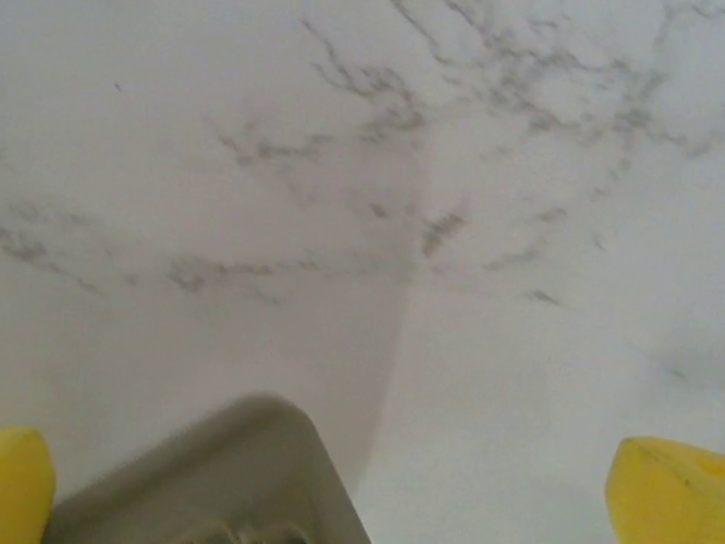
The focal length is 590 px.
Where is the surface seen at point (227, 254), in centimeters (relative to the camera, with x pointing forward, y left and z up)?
(11.8, 2.7, 0.3)

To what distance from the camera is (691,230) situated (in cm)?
17.5

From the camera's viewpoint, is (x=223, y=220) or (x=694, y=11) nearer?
(x=223, y=220)

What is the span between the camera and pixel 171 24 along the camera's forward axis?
0.116 m

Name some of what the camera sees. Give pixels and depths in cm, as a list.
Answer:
- remote control [254,480]: 9.8 cm

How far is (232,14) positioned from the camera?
0.399 ft

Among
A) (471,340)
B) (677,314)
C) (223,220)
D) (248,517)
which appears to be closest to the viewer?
(248,517)

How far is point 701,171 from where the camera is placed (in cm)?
17.9

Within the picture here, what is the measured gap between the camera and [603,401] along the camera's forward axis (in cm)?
15.8

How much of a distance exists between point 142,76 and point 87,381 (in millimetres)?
60

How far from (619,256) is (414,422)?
7.5cm

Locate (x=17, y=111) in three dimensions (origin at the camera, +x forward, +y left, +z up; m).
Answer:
(0.103, 0.063, 0.030)

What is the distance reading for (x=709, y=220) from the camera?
7.03 inches

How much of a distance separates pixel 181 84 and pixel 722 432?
0.576 feet

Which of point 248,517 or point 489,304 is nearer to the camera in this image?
point 248,517

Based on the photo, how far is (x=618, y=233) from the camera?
0.535 ft

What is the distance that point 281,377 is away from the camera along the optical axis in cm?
12.1

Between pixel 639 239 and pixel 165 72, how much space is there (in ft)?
0.428
